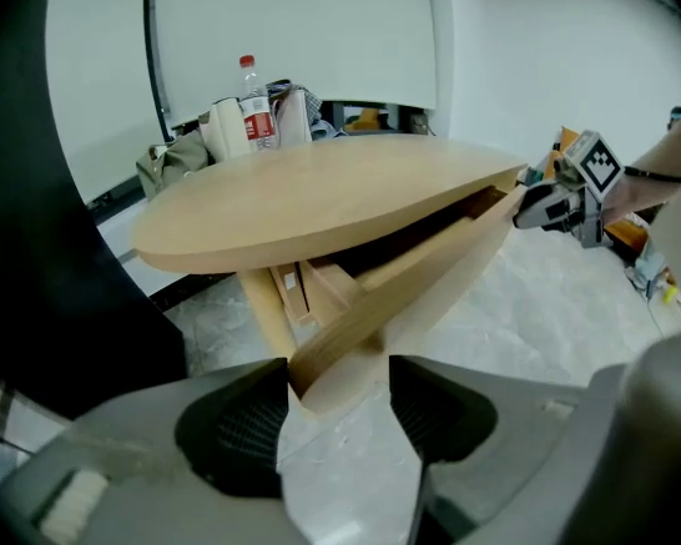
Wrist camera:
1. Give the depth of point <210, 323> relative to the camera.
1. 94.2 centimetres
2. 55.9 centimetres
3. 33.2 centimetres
2
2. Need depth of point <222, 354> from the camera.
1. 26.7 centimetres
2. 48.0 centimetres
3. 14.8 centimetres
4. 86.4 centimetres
2
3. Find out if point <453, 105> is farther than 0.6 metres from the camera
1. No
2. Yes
2
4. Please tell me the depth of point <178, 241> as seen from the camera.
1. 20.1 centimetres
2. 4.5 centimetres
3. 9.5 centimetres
3
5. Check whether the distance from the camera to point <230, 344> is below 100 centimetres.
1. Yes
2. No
1
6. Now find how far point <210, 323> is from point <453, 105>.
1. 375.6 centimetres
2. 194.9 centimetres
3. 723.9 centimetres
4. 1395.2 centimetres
2
